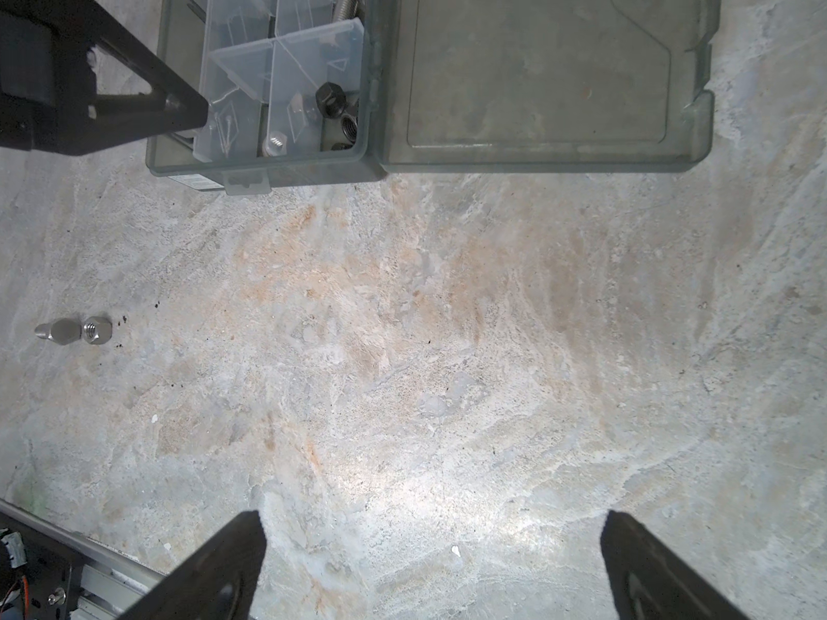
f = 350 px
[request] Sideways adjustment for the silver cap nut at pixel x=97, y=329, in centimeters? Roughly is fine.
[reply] Should be 34 cm left.
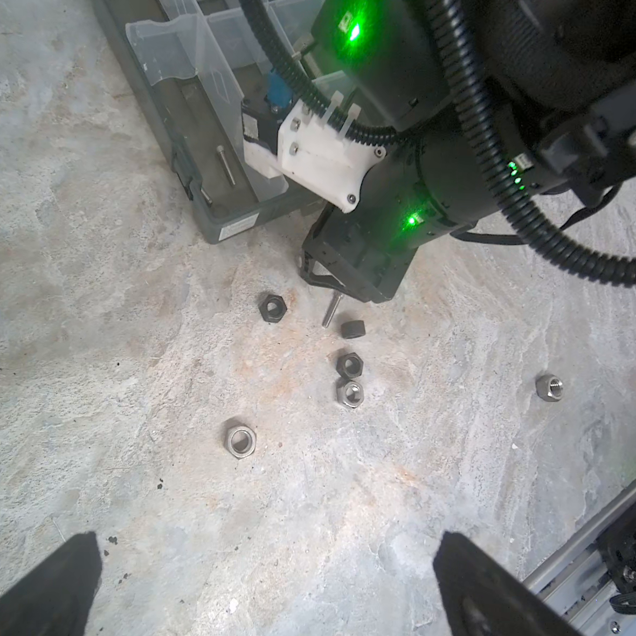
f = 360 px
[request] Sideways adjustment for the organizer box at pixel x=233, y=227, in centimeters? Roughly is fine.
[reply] Should be 3 cm left.
